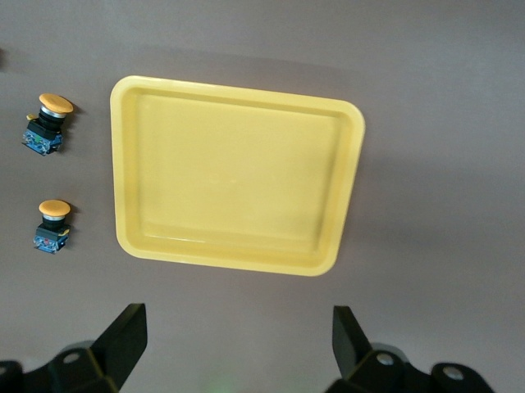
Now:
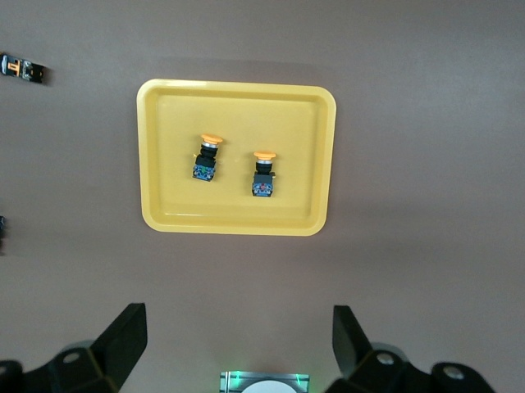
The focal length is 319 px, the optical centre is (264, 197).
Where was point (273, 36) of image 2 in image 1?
[291, 27]
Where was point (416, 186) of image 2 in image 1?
[449, 227]
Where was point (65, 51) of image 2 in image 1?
[19, 26]
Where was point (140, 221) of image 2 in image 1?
[115, 242]
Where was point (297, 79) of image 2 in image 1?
[317, 86]
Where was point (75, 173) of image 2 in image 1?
[38, 181]
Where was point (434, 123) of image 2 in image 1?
[484, 154]
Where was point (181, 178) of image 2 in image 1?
[165, 196]
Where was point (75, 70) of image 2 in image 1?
[33, 54]
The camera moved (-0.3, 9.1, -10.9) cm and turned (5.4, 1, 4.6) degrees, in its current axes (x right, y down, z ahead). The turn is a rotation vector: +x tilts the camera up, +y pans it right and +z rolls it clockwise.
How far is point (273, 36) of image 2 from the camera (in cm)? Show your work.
Match in image 1: (291, 27)
Lens distortion: small
Without the rotation = (291, 27) rotated by (-5.4, -1, -4.6) degrees = (272, 63)
Shift in y = 63 - 36 = 27 px
Pixels from centre = 63 - 197 = -134 px
Depth = (focal length · move down - pixels from centre · move ahead) / shift = (319 · 9.1 - (-134) · (-10.9)) / 27 = (2902.9 - 1460.6) / 27 = 1442.3 / 27 = 53.4 cm
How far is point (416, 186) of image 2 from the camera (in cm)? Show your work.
Match in image 1: (449, 227)
Lens distortion: small
Without the rotation = (449, 227) rotated by (-5.4, -1, -4.6) degrees = (447, 242)
Shift in y = 242 - 186 = 56 px
Pixels from centre = 242 - 197 = 45 px
Depth = (focal length · move down - pixels from centre · move ahead) / shift = (319 · 9.1 - 45 · (-10.9)) / 56 = (2902.9 - (-490.5)) / 56 = 3393.4 / 56 = 60.6 cm
